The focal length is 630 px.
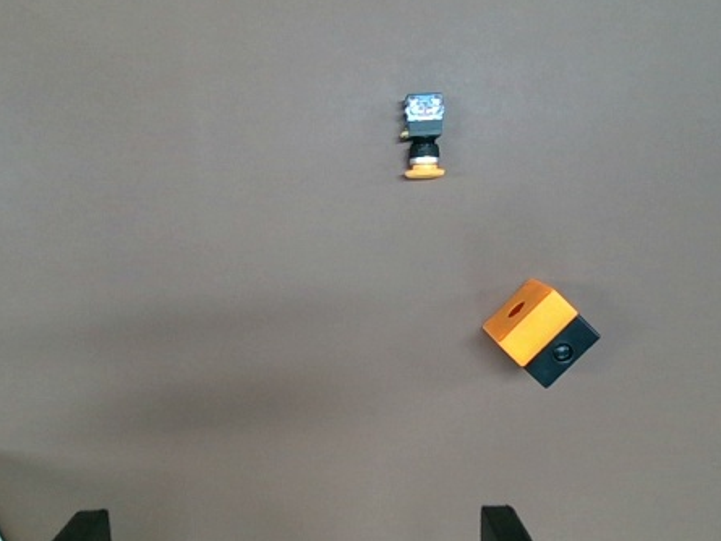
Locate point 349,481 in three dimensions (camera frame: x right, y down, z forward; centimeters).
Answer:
(-1.3, 23.0, 67.4)

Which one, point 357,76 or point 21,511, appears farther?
point 21,511

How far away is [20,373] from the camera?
650 mm

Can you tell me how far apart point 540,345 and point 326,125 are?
29.4 cm

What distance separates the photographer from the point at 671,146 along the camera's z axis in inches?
24.82

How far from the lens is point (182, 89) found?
61.5cm

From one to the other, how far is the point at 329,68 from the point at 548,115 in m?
0.219

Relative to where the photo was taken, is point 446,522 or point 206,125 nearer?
point 206,125

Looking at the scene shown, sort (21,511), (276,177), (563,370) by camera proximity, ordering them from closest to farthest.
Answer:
(563,370) < (276,177) < (21,511)

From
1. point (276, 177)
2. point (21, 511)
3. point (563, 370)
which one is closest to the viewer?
point (563, 370)

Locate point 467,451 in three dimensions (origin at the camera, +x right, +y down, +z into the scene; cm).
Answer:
(11.5, 19.4, 67.1)

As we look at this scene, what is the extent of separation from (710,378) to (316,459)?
0.424m

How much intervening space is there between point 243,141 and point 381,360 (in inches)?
10.36

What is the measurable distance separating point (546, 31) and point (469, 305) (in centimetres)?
27.6

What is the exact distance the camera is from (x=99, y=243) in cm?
63.4

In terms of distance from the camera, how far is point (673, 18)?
614 millimetres

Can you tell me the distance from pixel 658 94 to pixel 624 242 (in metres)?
0.146

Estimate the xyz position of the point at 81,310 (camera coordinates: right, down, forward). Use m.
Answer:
(-0.291, 0.042, 0.643)

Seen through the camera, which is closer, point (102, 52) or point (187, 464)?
point (102, 52)

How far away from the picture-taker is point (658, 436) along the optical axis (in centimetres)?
67.2

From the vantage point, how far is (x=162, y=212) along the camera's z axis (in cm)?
63.1

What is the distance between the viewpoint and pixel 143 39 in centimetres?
60.8

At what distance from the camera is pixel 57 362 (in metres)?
0.649
